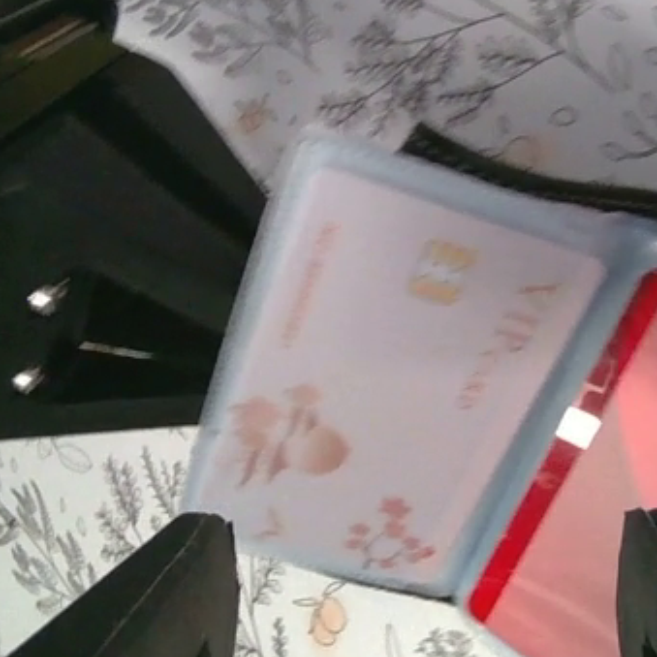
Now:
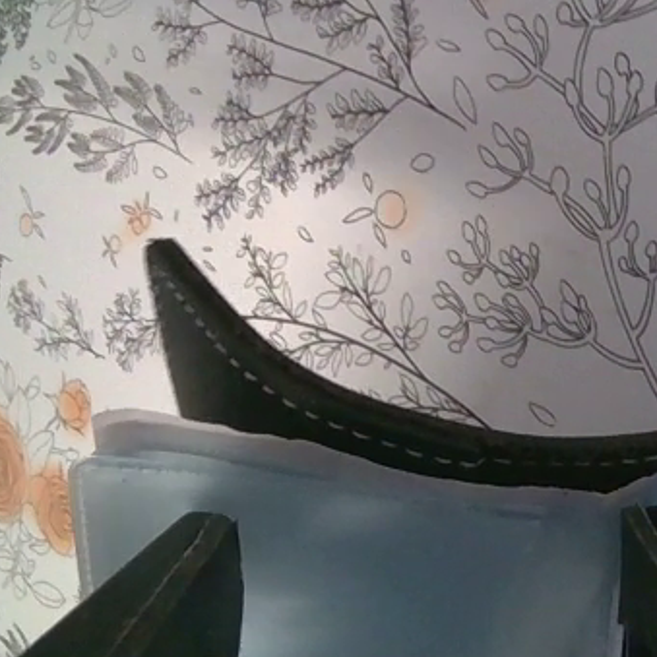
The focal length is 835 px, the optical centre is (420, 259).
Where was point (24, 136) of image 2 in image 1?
[143, 16]
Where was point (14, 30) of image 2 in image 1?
out of view
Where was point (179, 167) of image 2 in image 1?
[305, 76]
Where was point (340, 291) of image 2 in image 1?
hidden
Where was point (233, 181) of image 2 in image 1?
[361, 99]
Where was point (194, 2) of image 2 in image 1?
out of view
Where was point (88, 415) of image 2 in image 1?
hidden
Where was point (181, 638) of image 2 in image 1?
on the gripper
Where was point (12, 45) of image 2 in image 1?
out of view
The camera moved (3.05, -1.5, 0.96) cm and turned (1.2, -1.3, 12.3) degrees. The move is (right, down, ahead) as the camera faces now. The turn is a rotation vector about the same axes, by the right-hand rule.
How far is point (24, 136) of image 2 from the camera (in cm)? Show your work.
Match in image 1: (143, 16)
Lens distortion: small
Corrected for the turn = (143, 16) rotated by (-1.2, 1.3, -12.3) degrees = (122, 98)
Parallax in x = 122 − 24 = 98 px
Pixels from centre = 122 − 420 = -298 px
Depth = (focal length × move right − pixels from centre × move ahead) ÷ parallax = (835 × 3.05 − (-298) × 0.96) ÷ 98 = (2546.75 − (-286.08)) ÷ 98 = 2832.83 ÷ 98 = 28.9 cm
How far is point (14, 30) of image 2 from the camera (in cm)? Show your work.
Match in image 1: out of view, so can't triangulate
Depth ≈ 28.9 cm
